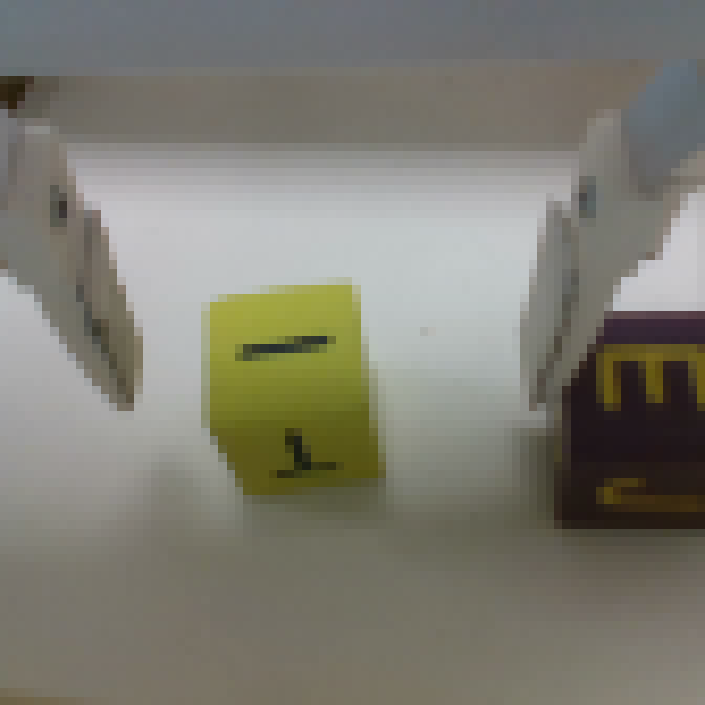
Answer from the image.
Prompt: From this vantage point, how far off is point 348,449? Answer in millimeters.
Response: 196 mm

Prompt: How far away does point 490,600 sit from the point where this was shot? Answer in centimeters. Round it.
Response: 20 cm

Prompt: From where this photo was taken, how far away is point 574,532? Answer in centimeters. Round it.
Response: 20 cm

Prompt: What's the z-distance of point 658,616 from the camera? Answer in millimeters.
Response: 190 mm

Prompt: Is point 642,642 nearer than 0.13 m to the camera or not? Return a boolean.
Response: false

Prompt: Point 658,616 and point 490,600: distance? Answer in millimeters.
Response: 35 mm

